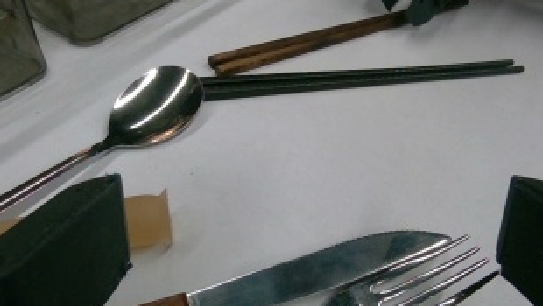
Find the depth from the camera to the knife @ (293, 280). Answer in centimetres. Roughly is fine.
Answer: Somewhere near 13 cm.
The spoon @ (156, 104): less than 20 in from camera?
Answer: yes
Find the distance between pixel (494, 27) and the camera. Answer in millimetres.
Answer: I'd say 308 mm.
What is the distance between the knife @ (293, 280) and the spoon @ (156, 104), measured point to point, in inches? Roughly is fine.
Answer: About 4 in.
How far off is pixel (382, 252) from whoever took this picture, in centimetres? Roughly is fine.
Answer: Its depth is about 15 cm.
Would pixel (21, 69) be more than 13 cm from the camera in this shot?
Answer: yes
